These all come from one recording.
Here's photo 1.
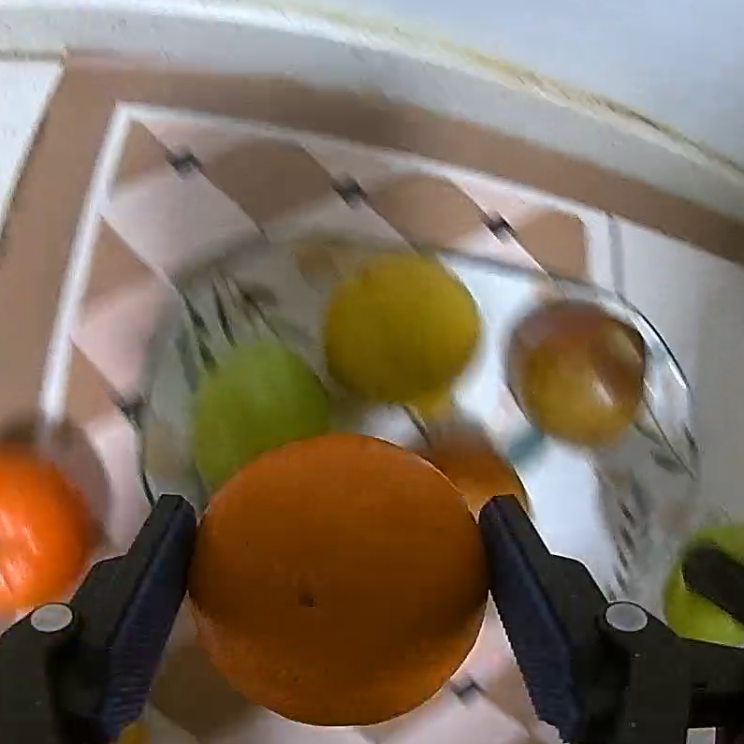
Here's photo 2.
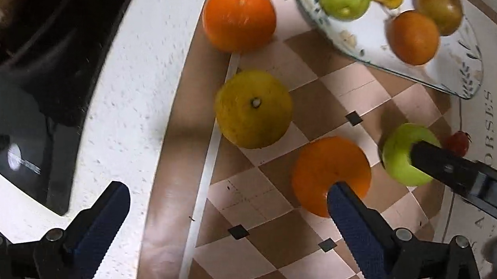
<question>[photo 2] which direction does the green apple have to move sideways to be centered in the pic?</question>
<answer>left</answer>
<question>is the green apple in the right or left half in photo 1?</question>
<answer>left</answer>
